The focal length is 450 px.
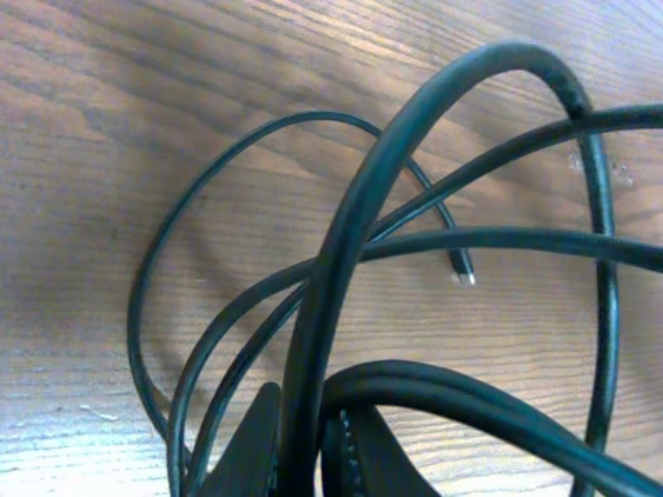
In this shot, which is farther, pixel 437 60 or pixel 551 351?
pixel 551 351

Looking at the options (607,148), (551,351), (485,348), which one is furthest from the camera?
(607,148)

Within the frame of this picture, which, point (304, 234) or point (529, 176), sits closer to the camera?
point (304, 234)

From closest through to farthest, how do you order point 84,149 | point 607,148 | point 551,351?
point 84,149 < point 551,351 < point 607,148

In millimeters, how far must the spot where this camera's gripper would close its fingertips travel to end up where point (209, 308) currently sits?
105

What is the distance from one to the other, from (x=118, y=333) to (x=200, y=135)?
0.09m

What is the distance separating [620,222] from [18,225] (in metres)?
0.39

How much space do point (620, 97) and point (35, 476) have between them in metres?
0.46

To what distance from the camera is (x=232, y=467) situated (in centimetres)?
6.0

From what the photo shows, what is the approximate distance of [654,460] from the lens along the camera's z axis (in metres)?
0.34

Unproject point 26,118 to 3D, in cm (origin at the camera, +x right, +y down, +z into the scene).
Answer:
(-11.4, -4.9, 16.1)

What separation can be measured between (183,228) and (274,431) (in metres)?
0.13

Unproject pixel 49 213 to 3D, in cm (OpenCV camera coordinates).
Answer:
(-10.6, -1.3, 16.2)

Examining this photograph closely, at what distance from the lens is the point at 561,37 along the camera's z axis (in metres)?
0.34

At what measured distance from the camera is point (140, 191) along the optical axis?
17.9 cm

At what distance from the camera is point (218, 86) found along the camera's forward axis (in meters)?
0.20

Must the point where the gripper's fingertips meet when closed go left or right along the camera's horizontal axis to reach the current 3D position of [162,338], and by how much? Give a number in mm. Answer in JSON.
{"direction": "left", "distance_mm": 63}

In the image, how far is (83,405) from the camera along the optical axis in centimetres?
16.1

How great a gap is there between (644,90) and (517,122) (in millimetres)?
181

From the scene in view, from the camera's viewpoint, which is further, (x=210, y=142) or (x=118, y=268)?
(x=210, y=142)

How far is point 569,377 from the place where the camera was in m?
0.30

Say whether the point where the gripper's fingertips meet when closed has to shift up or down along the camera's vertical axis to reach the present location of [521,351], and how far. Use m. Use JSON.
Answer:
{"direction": "down", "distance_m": 0.030}

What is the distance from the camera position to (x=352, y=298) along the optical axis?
0.22 meters

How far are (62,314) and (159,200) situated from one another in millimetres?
57

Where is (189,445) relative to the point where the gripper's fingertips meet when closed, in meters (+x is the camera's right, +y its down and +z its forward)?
(-0.052, 0.046, 0.083)

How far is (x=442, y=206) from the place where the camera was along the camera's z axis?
0.25 m

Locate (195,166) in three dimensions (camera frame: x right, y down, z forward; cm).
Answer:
(-5.9, -3.6, 19.2)
